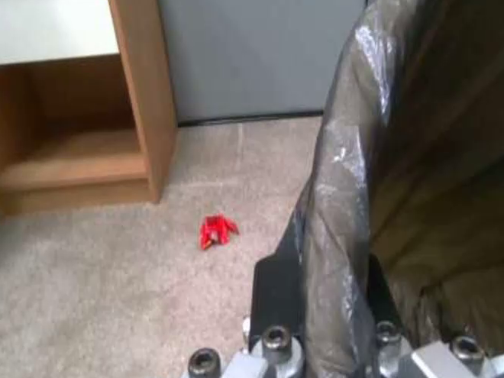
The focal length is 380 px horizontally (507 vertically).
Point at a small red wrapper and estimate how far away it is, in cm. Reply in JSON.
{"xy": [218, 230], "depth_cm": 83.9}
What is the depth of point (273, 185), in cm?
97.8
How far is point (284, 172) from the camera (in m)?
1.015
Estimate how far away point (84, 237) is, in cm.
87.2
